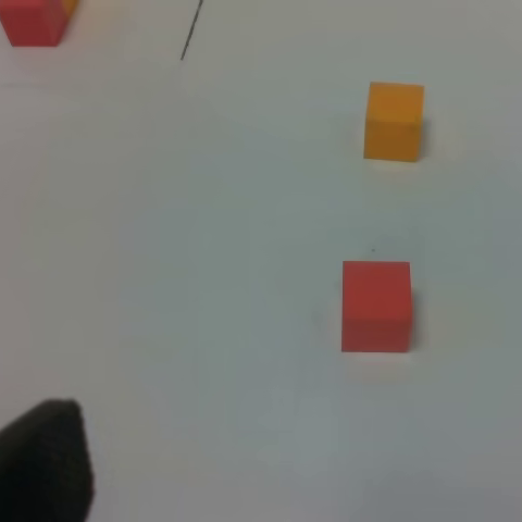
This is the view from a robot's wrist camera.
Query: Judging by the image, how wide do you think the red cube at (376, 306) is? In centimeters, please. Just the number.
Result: 3.9
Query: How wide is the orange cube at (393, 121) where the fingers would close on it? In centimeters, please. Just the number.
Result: 4.1
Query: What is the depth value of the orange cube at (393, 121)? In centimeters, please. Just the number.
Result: 47.5
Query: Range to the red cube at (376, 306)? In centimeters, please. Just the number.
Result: 37.2
